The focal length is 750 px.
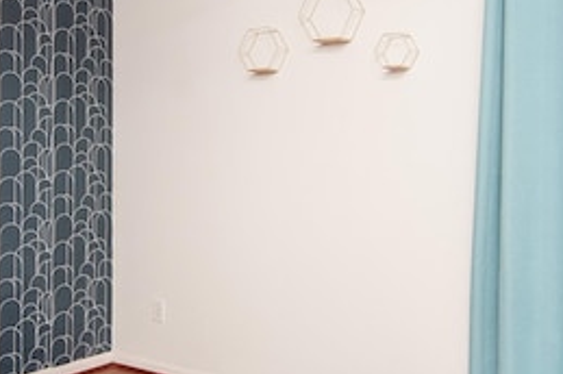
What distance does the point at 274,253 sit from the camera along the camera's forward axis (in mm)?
3735

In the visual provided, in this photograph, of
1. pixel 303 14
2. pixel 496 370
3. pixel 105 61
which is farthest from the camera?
pixel 105 61

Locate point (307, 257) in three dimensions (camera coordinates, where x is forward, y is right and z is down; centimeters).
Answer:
(362, 12, 34)

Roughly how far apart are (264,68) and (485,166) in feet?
4.02

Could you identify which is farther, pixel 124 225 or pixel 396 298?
pixel 124 225

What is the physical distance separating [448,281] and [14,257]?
2.15 m

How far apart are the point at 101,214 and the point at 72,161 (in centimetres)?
37

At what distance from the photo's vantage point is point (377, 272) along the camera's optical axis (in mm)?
3396

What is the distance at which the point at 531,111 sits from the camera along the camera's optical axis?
2.93 metres

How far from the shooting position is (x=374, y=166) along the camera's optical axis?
11.1ft

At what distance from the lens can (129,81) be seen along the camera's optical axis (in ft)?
14.0

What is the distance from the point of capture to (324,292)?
3.56 m

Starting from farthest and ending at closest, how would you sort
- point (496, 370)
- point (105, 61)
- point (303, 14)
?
point (105, 61), point (303, 14), point (496, 370)

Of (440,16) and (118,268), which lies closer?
(440,16)

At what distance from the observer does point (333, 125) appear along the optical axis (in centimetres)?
352

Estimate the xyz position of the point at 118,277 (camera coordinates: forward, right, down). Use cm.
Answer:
(435, -96, 53)

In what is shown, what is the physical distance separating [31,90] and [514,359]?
2630 millimetres

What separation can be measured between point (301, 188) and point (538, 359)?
1.29m

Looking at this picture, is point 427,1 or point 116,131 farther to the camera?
point 116,131

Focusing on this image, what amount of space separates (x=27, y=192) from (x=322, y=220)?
1545mm

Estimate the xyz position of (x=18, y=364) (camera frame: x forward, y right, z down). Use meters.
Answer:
(3.82, -1.36, 0.92)

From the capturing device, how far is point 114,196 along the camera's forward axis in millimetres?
4357

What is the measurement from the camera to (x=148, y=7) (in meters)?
4.16
